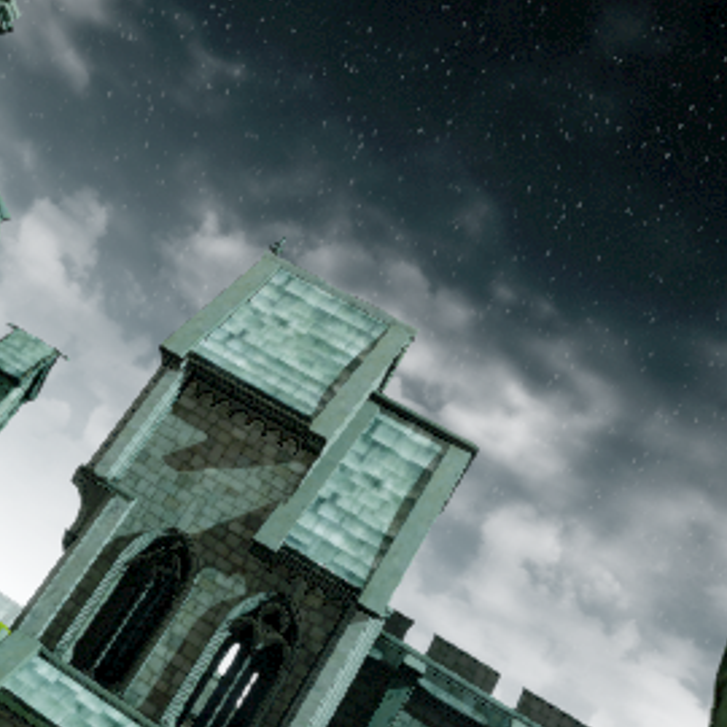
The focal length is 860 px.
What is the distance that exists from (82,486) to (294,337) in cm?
768

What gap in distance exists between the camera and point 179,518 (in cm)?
2233

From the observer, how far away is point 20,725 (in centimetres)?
1901

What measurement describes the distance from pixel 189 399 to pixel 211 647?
22.6 feet

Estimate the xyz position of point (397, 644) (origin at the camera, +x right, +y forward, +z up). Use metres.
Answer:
(0.82, 24.15, -8.00)

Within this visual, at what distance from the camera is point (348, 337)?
87.3 ft

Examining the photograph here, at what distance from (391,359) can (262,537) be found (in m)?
7.23

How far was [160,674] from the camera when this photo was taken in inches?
808

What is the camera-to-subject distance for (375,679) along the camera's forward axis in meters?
24.0

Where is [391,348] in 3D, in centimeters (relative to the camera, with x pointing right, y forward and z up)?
(69, 2661, 38)

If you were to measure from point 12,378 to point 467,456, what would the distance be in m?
13.6

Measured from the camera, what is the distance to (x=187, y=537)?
22017 mm

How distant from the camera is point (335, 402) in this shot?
2403cm

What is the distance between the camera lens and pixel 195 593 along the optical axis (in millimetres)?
21495

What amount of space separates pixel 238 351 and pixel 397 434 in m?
5.42

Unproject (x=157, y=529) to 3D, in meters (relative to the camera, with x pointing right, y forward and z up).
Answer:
(-5.52, 21.99, -4.40)

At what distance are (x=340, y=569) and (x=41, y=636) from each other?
777cm

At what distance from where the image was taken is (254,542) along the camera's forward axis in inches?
853
